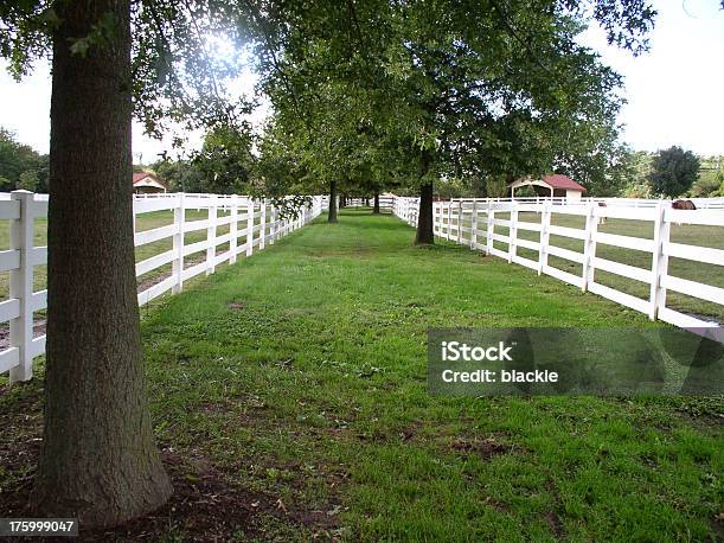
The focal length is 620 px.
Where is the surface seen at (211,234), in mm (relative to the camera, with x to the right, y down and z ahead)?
(-2581, -640, 10612)

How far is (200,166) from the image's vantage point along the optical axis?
13.4 ft

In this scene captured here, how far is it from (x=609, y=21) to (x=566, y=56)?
0.74 meters

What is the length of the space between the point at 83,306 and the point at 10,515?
0.94m

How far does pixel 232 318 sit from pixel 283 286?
2.54 m

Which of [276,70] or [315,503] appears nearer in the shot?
[315,503]

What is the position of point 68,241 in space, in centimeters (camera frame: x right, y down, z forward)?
(-119, -12, 251)

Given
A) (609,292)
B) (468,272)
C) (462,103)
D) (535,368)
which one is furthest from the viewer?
(462,103)

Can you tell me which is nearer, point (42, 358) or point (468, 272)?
point (42, 358)

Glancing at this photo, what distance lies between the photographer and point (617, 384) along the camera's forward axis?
15.9 ft

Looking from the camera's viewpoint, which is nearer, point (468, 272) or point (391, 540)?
point (391, 540)

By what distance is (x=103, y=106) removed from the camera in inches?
98.5

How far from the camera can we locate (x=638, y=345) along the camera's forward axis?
19.8 ft

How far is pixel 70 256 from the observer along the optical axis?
2.52m

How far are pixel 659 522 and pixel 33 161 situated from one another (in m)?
56.4

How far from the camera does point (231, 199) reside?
11.8 metres

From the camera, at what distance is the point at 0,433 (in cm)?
363

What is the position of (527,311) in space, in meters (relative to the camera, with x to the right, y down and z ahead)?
(2.03, 0.49, 7.56)

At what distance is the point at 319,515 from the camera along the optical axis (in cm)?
284

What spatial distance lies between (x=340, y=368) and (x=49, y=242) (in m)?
3.02

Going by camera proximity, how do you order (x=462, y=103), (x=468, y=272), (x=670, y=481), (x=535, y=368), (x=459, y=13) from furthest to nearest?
1. (x=462, y=103)
2. (x=468, y=272)
3. (x=535, y=368)
4. (x=459, y=13)
5. (x=670, y=481)

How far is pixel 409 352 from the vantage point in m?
5.69

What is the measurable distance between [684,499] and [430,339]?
333cm
